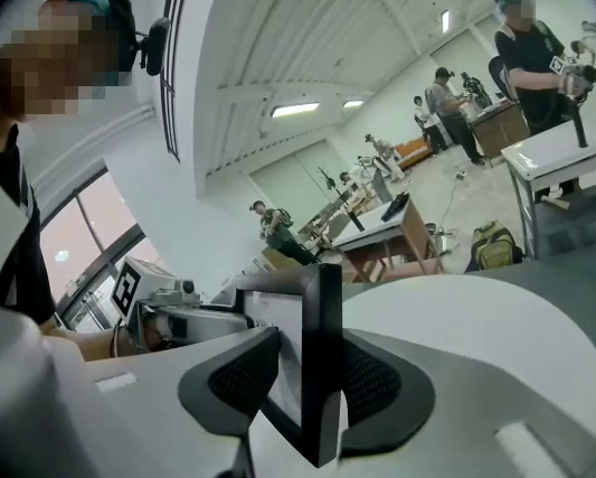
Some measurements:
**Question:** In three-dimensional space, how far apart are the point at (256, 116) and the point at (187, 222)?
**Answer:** 2.24 metres

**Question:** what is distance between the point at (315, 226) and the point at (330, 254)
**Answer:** 0.78 metres

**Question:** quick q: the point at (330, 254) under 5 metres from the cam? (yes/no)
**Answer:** yes

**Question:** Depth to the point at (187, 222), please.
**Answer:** 2.86 metres

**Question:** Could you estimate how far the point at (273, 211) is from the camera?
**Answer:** 2.99 metres

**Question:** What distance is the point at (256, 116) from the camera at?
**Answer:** 2.51 metres

